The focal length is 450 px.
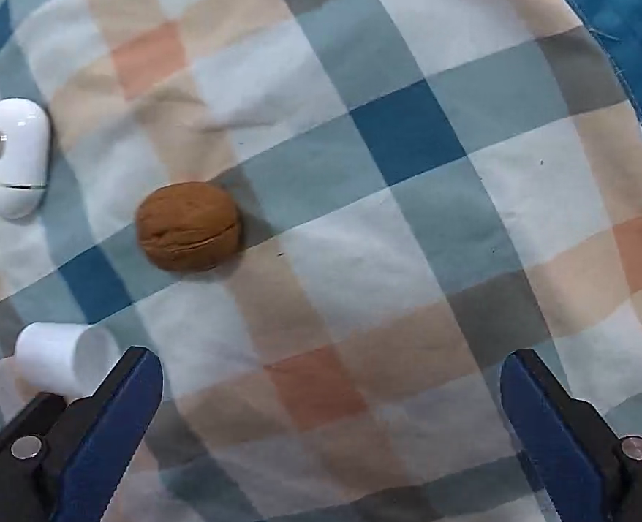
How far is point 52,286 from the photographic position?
195 millimetres

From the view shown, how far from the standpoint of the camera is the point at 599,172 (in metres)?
0.15

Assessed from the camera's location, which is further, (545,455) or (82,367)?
(82,367)

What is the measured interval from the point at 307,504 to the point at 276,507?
0.02 meters

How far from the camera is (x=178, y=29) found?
0.16 meters

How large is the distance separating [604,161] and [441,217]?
69mm

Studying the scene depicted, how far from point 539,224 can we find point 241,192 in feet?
0.37

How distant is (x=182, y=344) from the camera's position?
0.19 meters

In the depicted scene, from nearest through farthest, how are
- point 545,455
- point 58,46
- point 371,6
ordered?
point 545,455 < point 371,6 < point 58,46

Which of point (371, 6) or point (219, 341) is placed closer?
point (371, 6)

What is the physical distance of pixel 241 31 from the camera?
15.7cm

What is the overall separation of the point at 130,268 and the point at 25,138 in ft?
0.27

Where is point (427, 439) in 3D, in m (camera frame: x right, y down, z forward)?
(0.045, 0.078, 0.181)

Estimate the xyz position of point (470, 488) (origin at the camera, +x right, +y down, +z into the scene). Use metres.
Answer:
(0.069, 0.107, 0.185)

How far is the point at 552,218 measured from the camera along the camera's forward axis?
153 mm

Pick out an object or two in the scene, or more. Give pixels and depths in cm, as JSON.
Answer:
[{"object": "cup", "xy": [58, 358], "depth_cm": 16.8}, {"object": "walnut", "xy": [189, 225], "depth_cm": 16.2}]

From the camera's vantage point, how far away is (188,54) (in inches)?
6.41

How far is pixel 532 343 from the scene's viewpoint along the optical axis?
165 mm
